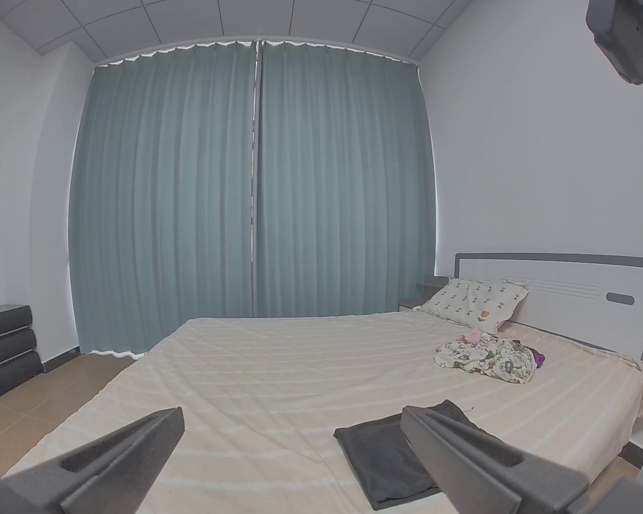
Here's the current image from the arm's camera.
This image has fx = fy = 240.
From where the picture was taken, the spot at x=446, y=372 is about 0.7m away.
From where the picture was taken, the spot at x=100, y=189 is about 1.5m away.
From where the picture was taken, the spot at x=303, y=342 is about 1.0m away.
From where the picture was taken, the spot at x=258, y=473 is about 0.3m away.
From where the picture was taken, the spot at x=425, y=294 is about 2.1m away.
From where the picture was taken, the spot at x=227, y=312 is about 1.7m away.
